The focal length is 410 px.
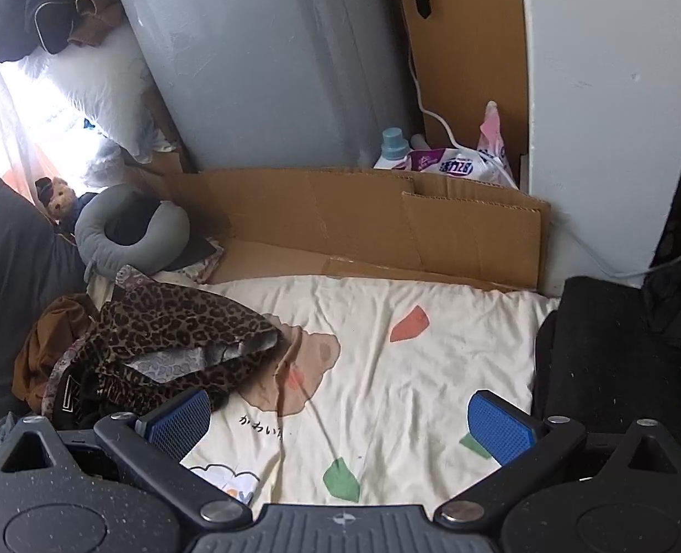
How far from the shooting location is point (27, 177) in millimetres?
775

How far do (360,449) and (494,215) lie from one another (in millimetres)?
398

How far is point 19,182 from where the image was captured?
764 mm

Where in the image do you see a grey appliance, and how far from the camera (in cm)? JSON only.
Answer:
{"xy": [268, 60], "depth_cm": 63.7}

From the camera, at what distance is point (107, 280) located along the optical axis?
0.884 m

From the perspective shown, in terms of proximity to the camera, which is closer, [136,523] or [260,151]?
[136,523]

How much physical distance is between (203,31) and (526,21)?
539 millimetres

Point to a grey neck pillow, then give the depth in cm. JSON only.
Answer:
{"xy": [130, 236], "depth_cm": 87.6}

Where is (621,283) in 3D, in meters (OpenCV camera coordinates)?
(0.479, 0.005, 0.588)

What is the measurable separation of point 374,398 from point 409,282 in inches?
9.46

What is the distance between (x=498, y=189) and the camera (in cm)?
57.9

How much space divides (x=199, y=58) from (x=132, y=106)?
0.694 feet

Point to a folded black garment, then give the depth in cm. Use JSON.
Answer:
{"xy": [599, 363], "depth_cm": 51.0}

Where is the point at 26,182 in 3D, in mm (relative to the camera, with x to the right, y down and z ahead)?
(-771, -243, 776)

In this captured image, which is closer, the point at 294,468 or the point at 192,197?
the point at 294,468

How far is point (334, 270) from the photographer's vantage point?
85.2 centimetres

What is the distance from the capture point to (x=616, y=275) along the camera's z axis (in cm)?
58.0

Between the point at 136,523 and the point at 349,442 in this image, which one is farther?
the point at 349,442

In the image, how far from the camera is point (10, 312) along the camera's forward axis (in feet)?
2.308

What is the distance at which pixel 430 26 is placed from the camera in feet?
2.274
